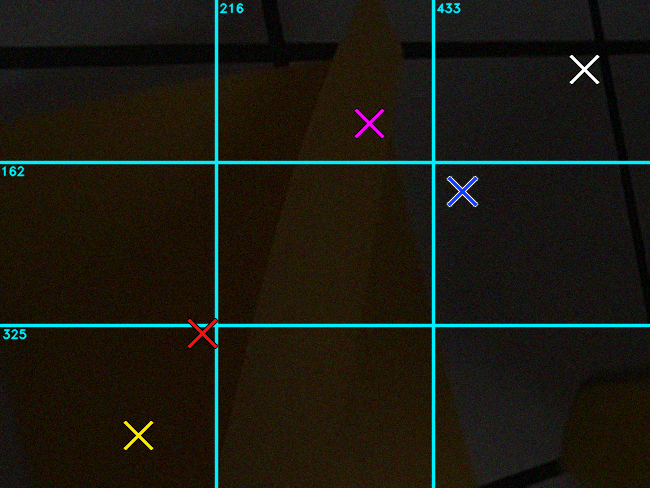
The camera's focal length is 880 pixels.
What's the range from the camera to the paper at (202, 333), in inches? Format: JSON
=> {"answer_in": 6.4}
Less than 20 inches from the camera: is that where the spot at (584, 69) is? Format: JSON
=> {"answer": true}
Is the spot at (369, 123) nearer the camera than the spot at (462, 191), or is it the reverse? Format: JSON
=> {"answer": "spot at (369, 123)"}
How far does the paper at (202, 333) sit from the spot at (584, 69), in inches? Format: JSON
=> {"answer_in": 5.1}
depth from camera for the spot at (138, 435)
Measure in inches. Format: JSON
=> {"answer_in": 6.0}
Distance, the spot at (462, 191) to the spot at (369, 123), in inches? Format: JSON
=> {"answer_in": 2.6}
